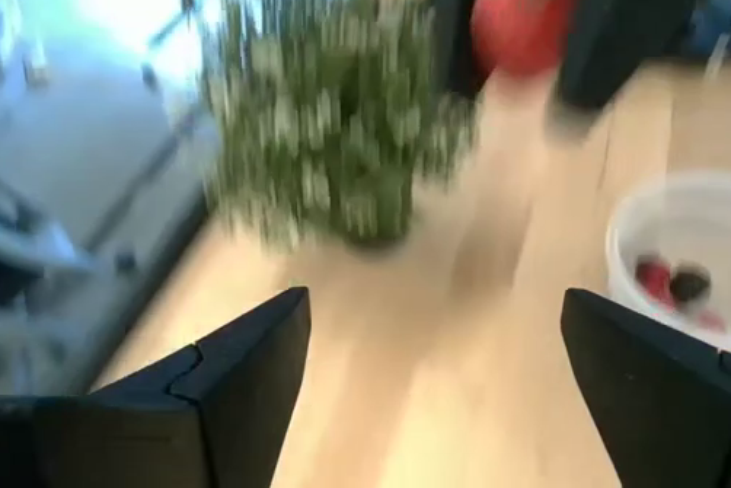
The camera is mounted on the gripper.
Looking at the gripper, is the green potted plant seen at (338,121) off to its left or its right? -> left
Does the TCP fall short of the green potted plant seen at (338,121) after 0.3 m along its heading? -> No
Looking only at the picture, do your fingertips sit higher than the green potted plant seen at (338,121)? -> No
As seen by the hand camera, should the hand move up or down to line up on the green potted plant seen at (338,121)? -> up
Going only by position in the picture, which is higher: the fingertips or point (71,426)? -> The fingertips
